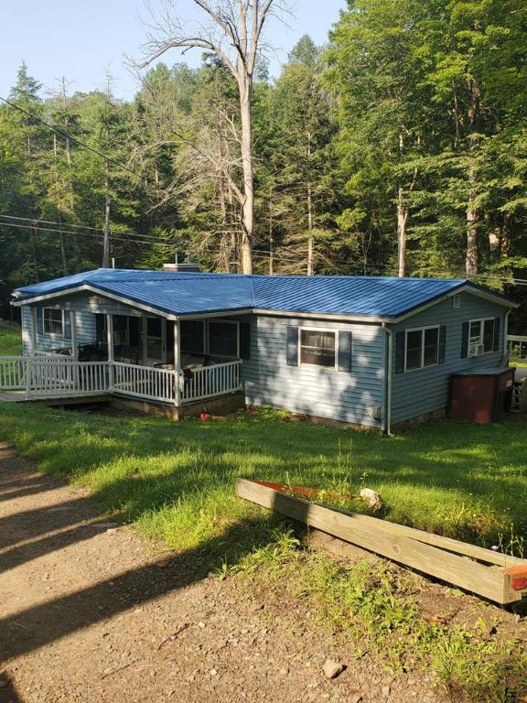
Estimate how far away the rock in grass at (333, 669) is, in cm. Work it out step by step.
Opposite edges: (322, 668), (344, 668)
Actual size ≈ 13.8 cm
Apparent size = 344 - 322 = 22 px
Focal length ≈ 620 px
Distance = focal length · actual size / apparent size = 620 · 13.8 / 22 = 388.9 cm
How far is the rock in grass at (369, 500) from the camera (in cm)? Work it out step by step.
Opposite edges: (362, 488), (379, 509)
Actual size ≈ 27.3 cm
Apparent size = √((379 - 362)² + (509 - 488)²) = 27 px
Distance = focal length · actual size / apparent size = 620 · 27.3 / 27 = 626.9 cm
